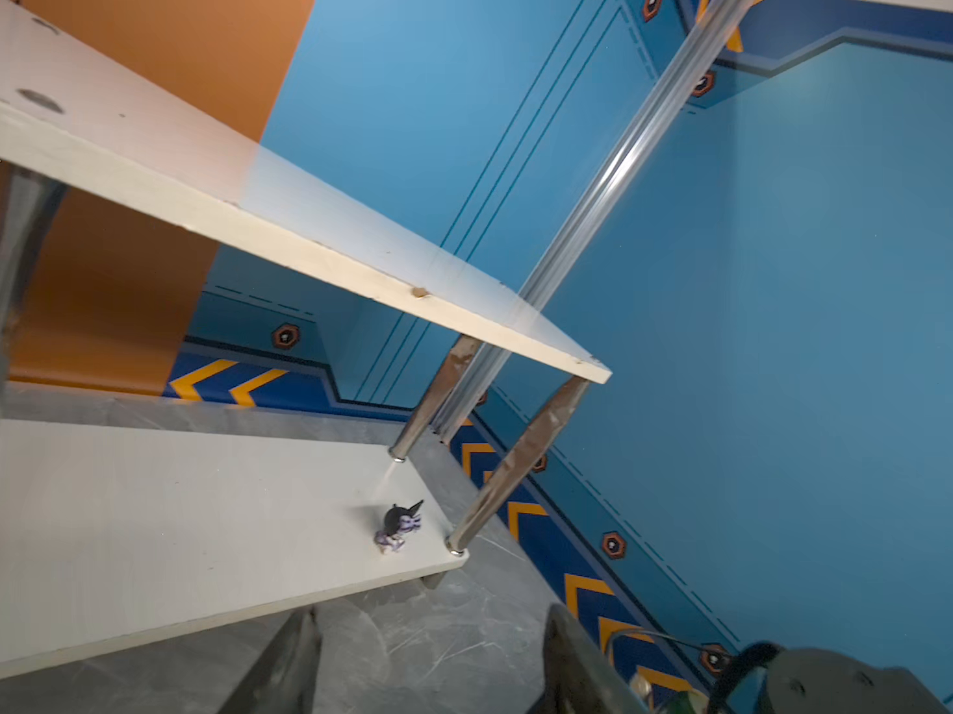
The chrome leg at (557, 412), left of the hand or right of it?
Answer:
right
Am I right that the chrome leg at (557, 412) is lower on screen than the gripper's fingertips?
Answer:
no
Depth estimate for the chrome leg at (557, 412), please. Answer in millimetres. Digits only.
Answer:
495
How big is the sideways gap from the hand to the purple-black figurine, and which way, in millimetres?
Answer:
left by 28
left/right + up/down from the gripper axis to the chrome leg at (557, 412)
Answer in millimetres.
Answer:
right by 148, then down by 163
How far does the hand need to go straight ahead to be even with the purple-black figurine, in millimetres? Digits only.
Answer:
300
